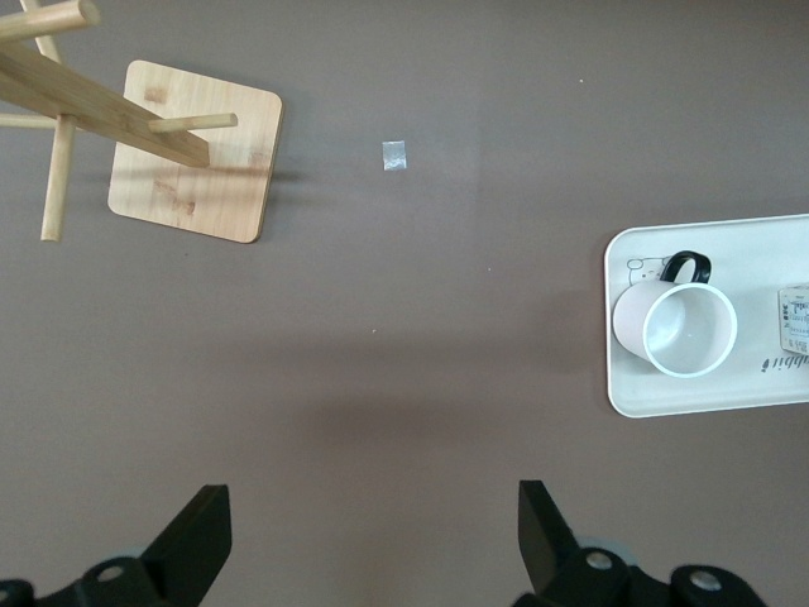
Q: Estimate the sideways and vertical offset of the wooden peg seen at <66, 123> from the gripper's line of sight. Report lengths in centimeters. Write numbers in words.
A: Nineteen centimetres to the left / sixteen centimetres up
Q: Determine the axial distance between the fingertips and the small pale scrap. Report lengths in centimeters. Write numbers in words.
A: Thirty-eight centimetres
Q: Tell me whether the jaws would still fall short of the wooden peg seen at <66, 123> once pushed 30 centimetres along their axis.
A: No
